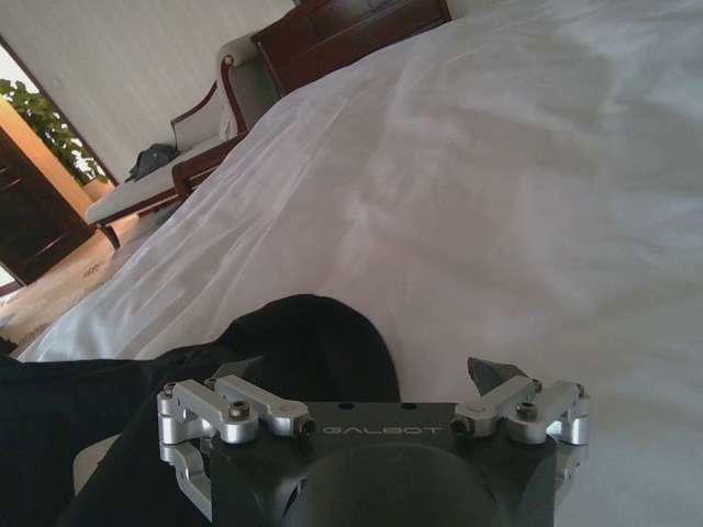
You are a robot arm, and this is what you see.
> Between the point at (160, 70) and the point at (246, 86), which is further from where the shot was taken?
a) the point at (246, 86) b) the point at (160, 70)
b
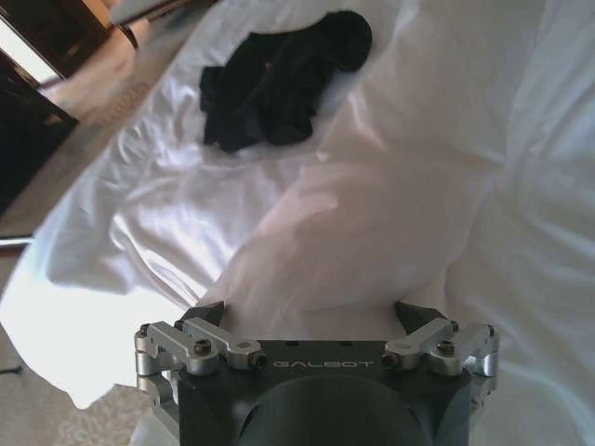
> Between the point at (278, 24) and the point at (175, 229), which is further from where the shot was taken?
a) the point at (175, 229) b) the point at (278, 24)
b
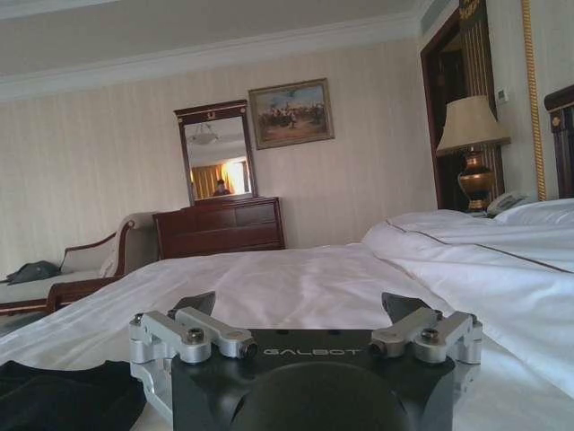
> Between the point at (159, 102) and the point at (87, 342), which is further from where the shot was taken?
a) the point at (87, 342) b) the point at (159, 102)
b
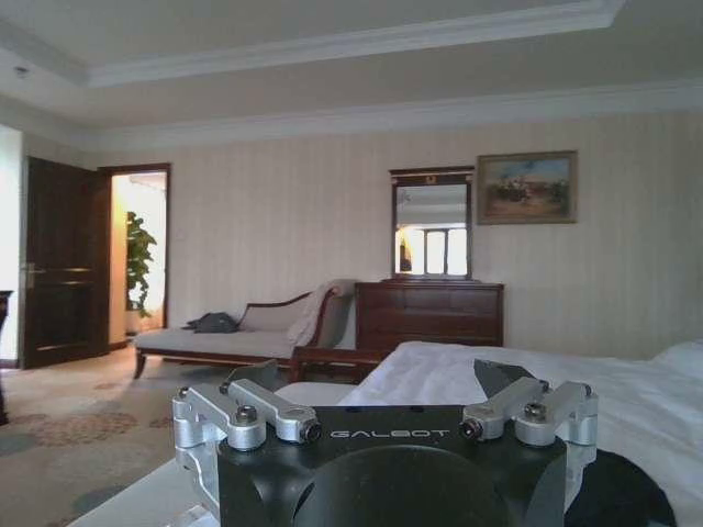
> Between the point at (84, 55) and the point at (121, 450), which is further from where the shot was taken?
a) the point at (84, 55) b) the point at (121, 450)
a
